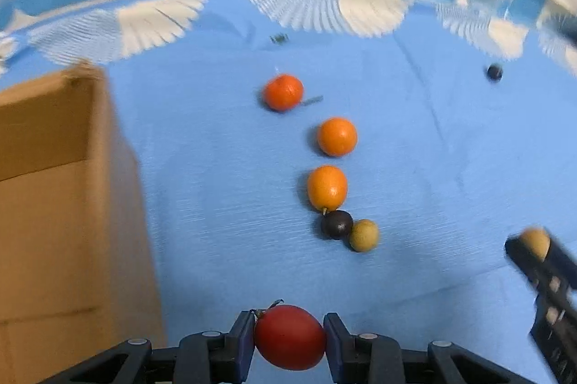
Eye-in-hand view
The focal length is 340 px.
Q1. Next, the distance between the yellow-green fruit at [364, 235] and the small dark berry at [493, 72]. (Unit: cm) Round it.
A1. 37 cm

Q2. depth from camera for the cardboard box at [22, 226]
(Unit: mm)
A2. 220 mm

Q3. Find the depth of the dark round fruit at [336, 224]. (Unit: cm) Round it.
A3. 27 cm

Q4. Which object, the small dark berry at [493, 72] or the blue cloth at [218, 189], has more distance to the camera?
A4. the small dark berry

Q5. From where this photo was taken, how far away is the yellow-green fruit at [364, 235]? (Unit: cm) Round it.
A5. 27 cm

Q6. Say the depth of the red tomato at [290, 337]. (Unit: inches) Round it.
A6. 5 in

